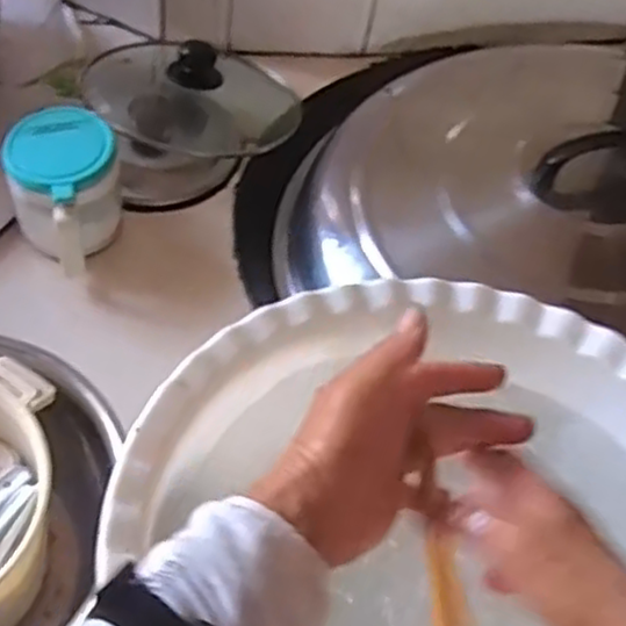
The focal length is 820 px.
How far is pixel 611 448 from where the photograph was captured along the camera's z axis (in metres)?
0.553

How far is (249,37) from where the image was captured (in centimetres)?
94.8

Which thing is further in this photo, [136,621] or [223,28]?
[223,28]

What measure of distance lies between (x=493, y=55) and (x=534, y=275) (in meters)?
0.306

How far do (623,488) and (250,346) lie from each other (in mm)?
252

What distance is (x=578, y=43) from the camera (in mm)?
993

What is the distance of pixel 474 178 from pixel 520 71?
219 mm

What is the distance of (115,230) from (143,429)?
1.065 ft

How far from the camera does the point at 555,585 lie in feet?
1.129

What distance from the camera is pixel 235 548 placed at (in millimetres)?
314

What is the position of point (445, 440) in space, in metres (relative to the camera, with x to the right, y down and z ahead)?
(0.064, 0.065, 0.420)

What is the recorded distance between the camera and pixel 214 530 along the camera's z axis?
0.320 m

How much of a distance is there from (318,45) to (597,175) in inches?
14.39

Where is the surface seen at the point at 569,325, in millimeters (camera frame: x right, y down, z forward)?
(161, 11, 563)

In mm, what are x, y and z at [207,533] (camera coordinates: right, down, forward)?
(-43, 89, 318)

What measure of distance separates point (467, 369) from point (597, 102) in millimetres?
607

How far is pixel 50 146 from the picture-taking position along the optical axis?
2.245 ft

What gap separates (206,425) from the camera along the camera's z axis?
516 mm

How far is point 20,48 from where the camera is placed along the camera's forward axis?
0.911m
